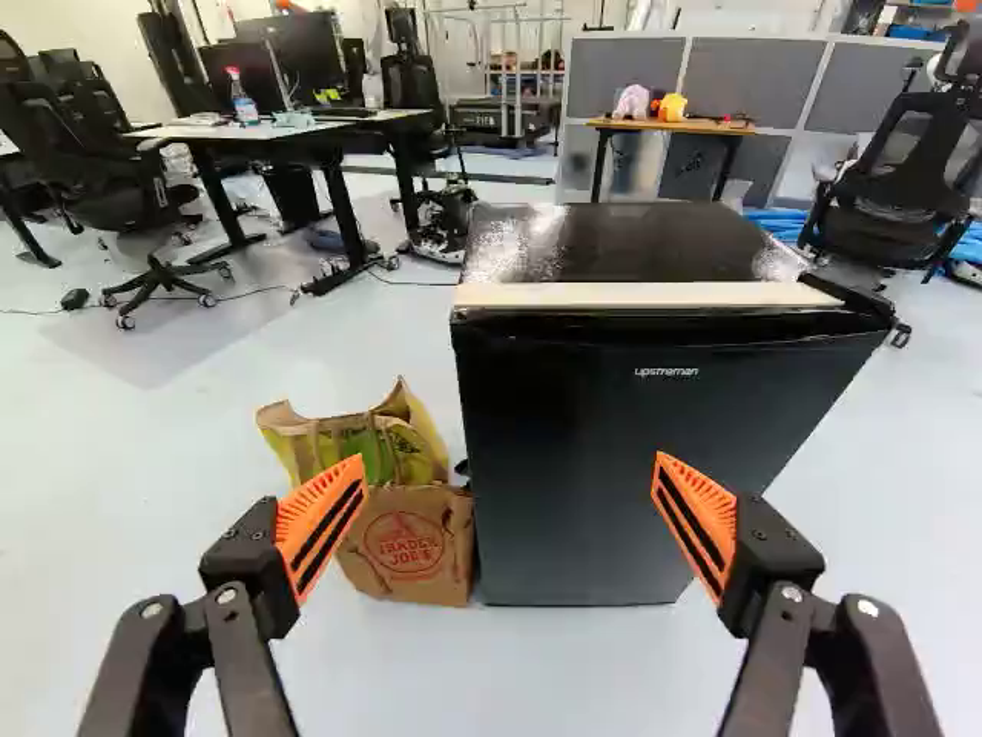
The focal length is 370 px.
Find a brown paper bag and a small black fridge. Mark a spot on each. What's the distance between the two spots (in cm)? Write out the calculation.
Brown paper bag: at (407, 548), depth ≈ 80.9 cm
Small black fridge: at (622, 333), depth ≈ 37.5 cm
Difference across the image ≈ 53.6 cm
Depth difference = 80.9 - 37.5 = 43.4 cm
Distance = √(difference across the image² + depth difference²) = √(53.6² + 43.4²) = 69.0 cm
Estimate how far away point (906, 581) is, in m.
0.89
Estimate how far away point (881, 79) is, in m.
2.13
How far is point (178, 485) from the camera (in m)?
1.12
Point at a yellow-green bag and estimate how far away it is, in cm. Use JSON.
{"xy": [396, 438], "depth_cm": 99.6}
